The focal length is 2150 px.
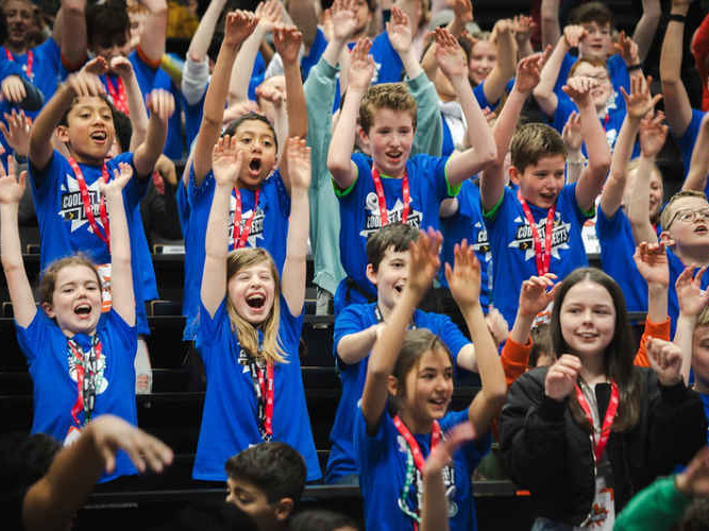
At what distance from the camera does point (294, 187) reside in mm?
8508

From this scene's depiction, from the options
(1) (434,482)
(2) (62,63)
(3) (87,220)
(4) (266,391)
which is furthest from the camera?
(2) (62,63)

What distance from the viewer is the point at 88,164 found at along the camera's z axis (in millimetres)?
9963

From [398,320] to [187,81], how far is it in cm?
699

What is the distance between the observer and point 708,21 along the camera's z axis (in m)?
14.8

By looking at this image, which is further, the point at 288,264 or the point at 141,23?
the point at 141,23

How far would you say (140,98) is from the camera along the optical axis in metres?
10.4

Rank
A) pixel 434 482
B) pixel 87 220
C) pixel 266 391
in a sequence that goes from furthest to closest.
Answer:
pixel 87 220 → pixel 266 391 → pixel 434 482

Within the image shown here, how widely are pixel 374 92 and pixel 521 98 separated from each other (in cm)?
67

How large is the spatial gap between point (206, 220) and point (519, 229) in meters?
1.43

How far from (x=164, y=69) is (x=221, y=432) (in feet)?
21.4

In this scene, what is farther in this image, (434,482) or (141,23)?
(141,23)

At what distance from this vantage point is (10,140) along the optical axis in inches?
371

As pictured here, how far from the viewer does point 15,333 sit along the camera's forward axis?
381 inches

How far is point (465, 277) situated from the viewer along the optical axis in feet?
21.8

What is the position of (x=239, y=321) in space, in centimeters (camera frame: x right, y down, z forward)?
(-43, 21, 813)

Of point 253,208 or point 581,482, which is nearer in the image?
point 581,482

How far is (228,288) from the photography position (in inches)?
326

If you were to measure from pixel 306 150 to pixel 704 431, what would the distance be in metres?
2.71

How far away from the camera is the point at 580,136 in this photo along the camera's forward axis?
11092mm

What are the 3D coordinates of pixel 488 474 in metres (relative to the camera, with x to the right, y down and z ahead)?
(0.53, 0.83, 8.55)

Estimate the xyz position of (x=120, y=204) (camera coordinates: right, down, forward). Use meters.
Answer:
(-0.96, -0.25, 8.78)

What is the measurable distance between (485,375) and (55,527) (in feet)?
5.49
